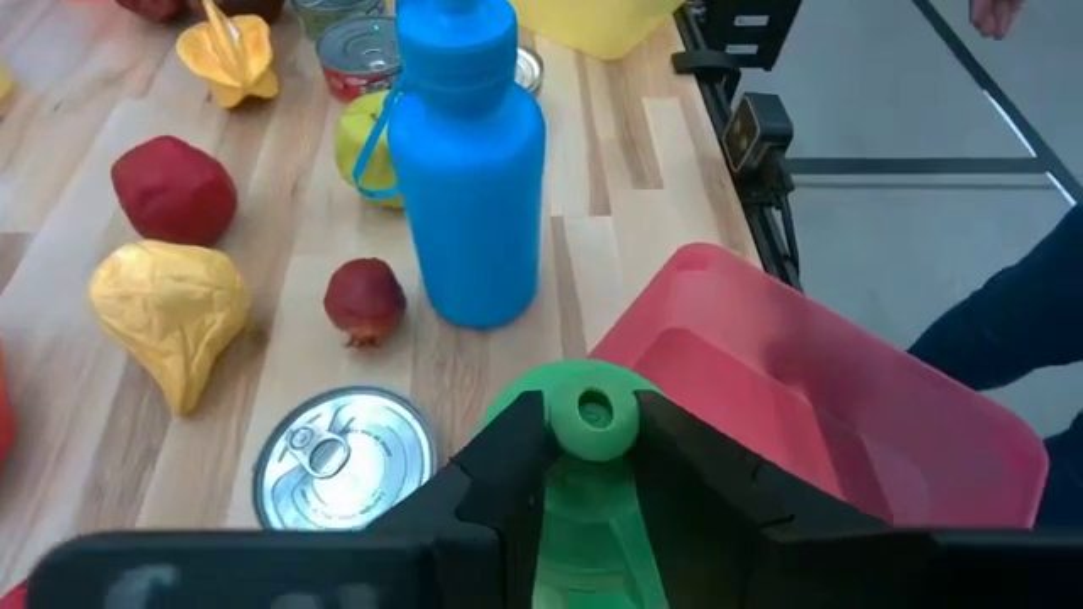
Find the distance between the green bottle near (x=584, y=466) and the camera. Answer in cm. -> 10.2 cm.
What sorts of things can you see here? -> There are blue and green bottles, metal cans, red and yellow fruits, and plastic bins around a wooden table.
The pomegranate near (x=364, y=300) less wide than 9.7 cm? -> Yes.
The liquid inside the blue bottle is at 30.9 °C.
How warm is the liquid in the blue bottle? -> 30.9 °C
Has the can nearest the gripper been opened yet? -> No, its lid is still sealed with the pull tab in place.
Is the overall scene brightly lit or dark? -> Bright
